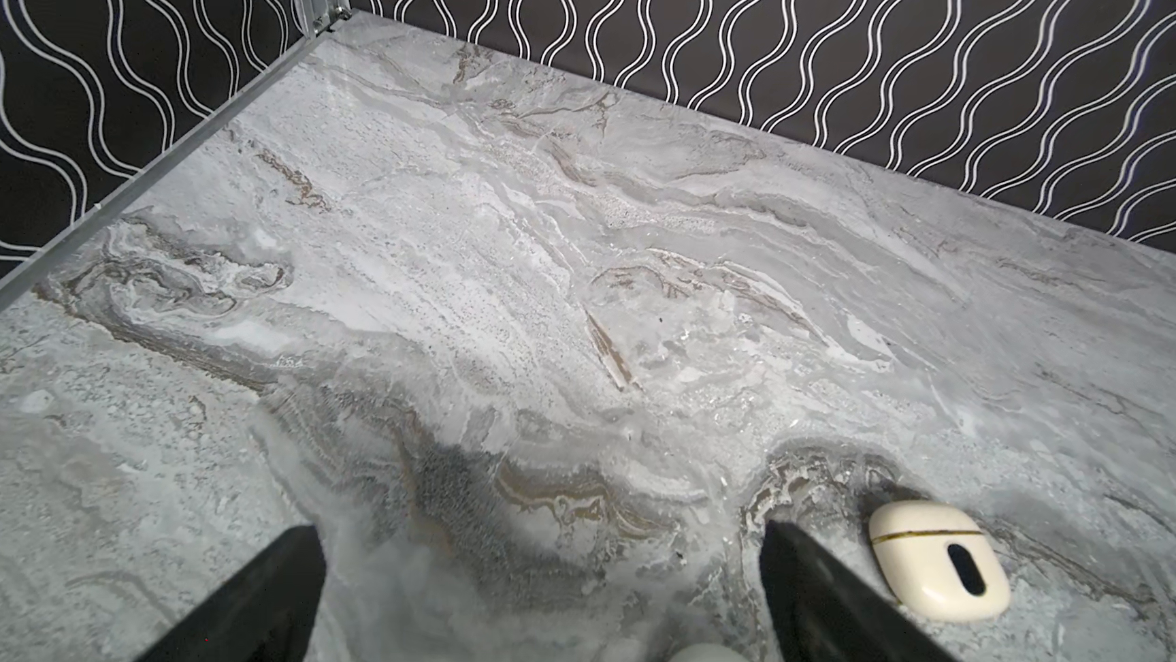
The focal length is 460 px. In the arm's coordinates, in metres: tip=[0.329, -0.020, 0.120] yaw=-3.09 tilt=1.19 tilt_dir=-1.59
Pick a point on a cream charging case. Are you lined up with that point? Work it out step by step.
Cream charging case: pixel (944, 575)
Going straight down, the gripper lands at: (490, 633)
Offset right in the picture ≈ 0.195 m
Offset up in the picture ≈ 0.019 m
Picture right, in the arm's axes = (cos(yaw), sin(yaw)) = (cos(-3.09), sin(-3.09)) = (-0.999, -0.052)
Picture up, in the arm's axes = (-sin(yaw), cos(yaw)) = (0.052, -0.999)
Move = offset right * picture right + offset up * picture up = 0.195 * (-0.999, -0.052) + 0.019 * (0.052, -0.999) = (-0.194, -0.029) m
New position = tip + move = (0.329, -0.020) + (-0.194, -0.029) = (0.135, -0.049) m
Length of the move = sqrt((-0.194)^2 + (-0.029)^2) = 0.196 m
Lined up (within 0.02 m)? 0.196 >= 0.02, so no
